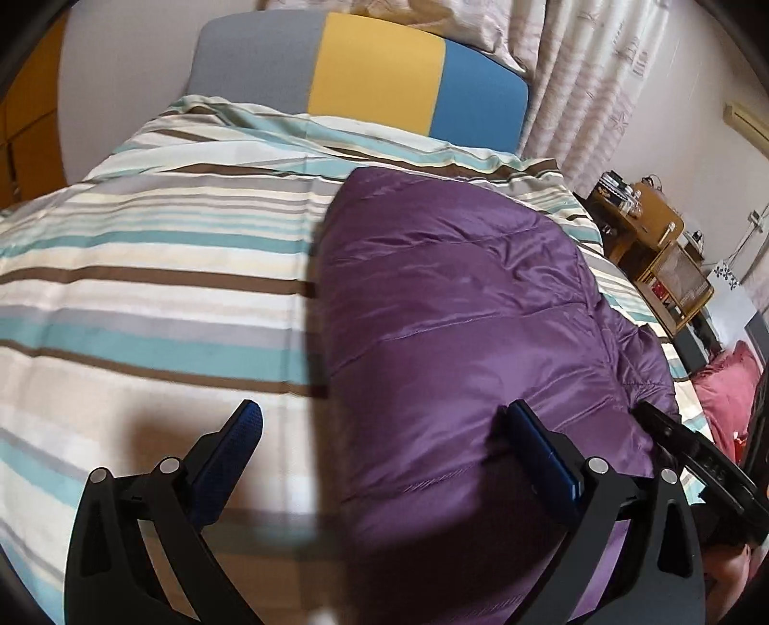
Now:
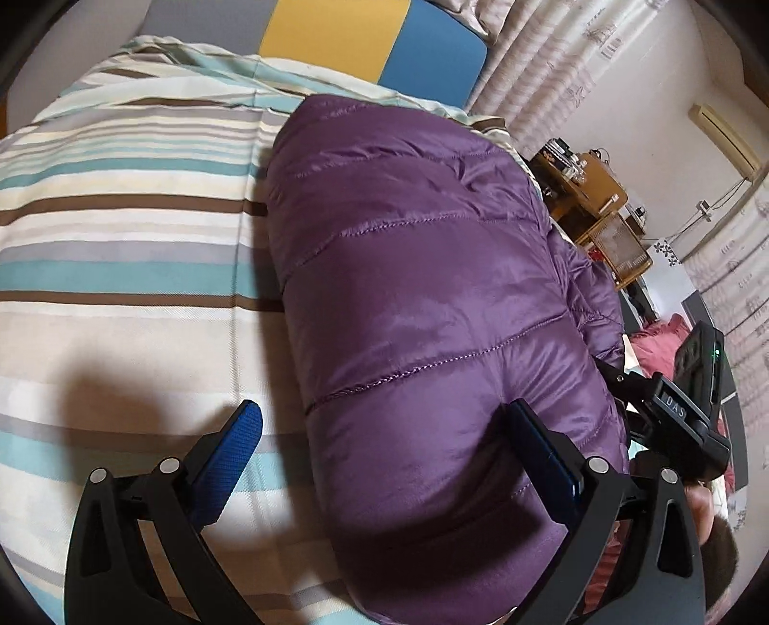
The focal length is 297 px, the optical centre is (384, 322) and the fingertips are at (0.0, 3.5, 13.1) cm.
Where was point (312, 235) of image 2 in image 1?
[355, 336]
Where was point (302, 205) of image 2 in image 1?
[346, 302]
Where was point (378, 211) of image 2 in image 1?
[418, 314]
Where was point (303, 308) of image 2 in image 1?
[345, 407]
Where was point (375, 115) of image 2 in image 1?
[419, 192]
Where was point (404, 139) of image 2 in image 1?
[448, 221]
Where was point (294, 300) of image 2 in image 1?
[340, 399]
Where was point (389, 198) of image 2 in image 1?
[430, 299]
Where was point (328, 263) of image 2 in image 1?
[373, 371]
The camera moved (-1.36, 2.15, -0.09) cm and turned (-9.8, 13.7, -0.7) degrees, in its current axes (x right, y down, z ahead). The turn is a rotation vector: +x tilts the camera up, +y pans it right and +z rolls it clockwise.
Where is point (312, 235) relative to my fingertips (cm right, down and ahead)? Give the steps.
In image 1: (355, 336)
Lens distortion: too large to triangulate
Depth by eye ≈ 12.5 cm
Right of the camera ≈ -3.2 cm
Down from the camera ≈ -3.8 cm
Offset = (right, down, depth) − fingertips = (-3.2, -3.8, 12.5) − (0.0, 3.5, 13.1) = (-3.2, -7.3, -0.6) cm
If I closed now, would that point be between the fingertips? no
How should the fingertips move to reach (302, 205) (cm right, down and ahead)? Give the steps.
In image 1: (346, 302)
Lens distortion: too large to triangulate
Depth by eye ≈ 13.5 cm
Right of the camera ≈ -4.1 cm
Down from the camera ≈ -5.8 cm
Offset = (right, down, depth) − fingertips = (-4.1, -5.8, 13.5) − (0.0, 3.5, 13.1) = (-4.1, -9.3, 0.4) cm
If I closed now, would that point be between the fingertips? no
